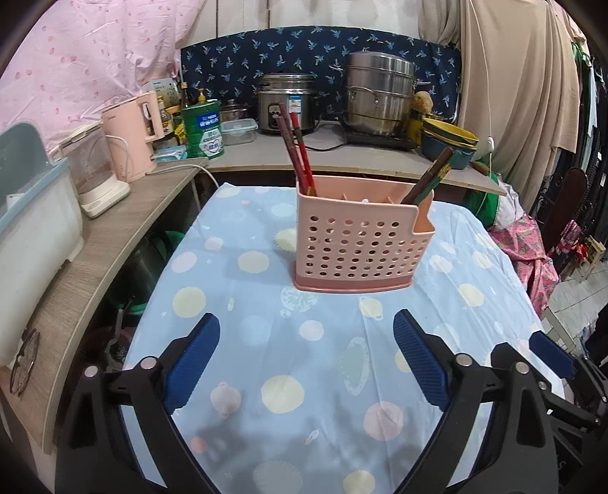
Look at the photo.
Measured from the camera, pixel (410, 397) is 20.8 cm away.
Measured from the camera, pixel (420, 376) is 7.6 cm away.
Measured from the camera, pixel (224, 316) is 28.6 cm away.
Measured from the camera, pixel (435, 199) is 79.1 cm away.
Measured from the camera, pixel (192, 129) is 59.1 cm away.
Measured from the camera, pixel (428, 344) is 7.6 cm away.
